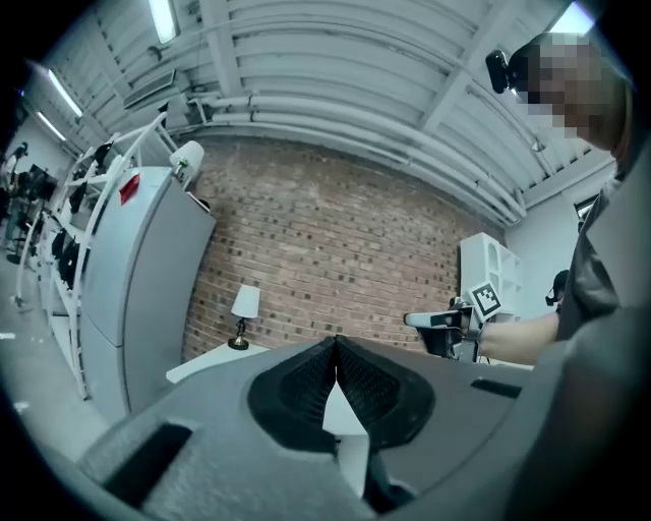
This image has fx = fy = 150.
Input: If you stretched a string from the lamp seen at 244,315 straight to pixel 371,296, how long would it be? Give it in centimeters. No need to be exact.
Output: 84 centimeters
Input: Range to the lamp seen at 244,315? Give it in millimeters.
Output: 776 millimeters
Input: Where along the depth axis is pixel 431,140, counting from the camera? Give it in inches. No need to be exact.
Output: 38 inches
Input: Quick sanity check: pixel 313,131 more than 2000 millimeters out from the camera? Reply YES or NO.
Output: NO
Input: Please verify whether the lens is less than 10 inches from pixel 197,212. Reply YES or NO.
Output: NO
